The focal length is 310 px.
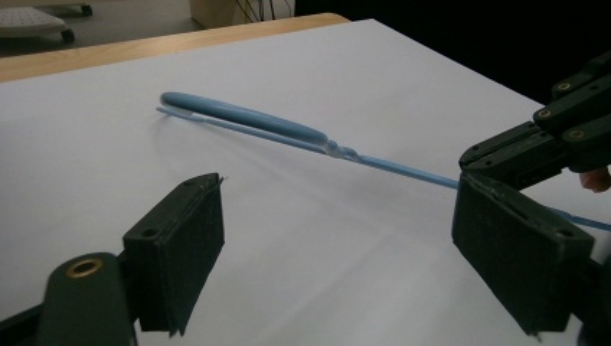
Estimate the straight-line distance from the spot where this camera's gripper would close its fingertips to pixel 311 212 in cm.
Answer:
13.8

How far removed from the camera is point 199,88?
344 mm

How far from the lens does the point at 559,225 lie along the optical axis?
0.07 m

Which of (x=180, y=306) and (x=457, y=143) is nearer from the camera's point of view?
(x=180, y=306)

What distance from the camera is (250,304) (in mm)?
191

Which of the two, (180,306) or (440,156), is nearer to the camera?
(180,306)

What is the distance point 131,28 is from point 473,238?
2028mm

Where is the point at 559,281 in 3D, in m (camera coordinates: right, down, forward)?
(0.053, 0.023, 0.064)

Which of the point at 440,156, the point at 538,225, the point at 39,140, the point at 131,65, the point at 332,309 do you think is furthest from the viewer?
the point at 131,65

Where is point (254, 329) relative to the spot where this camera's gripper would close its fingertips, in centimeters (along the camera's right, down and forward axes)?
(-4.0, 8.4, 6.8)

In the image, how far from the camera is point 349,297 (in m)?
0.20

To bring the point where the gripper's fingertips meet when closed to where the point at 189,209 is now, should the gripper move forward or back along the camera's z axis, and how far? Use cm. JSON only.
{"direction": "back", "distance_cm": 3.6}

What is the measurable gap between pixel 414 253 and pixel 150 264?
210 mm

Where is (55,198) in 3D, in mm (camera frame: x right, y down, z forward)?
(-177, 18, 220)

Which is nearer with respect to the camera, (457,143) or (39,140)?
(39,140)

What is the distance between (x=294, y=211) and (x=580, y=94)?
18.6cm

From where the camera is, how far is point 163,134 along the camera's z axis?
284 mm

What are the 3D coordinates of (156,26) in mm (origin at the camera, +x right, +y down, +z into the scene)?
(-833, -815, 1729)

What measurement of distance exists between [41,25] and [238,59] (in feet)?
4.92

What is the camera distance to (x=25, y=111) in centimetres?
27.5

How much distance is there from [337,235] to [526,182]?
12.7 cm

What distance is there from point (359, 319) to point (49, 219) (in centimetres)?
21.4

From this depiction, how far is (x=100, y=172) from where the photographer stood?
242 millimetres

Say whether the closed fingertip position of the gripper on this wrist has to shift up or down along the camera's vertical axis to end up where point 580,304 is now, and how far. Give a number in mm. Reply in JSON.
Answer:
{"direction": "down", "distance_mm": 20}

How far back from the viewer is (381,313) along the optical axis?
0.20 m

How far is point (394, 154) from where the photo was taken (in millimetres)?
317

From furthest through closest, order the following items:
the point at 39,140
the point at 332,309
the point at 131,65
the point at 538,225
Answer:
1. the point at 131,65
2. the point at 39,140
3. the point at 332,309
4. the point at 538,225
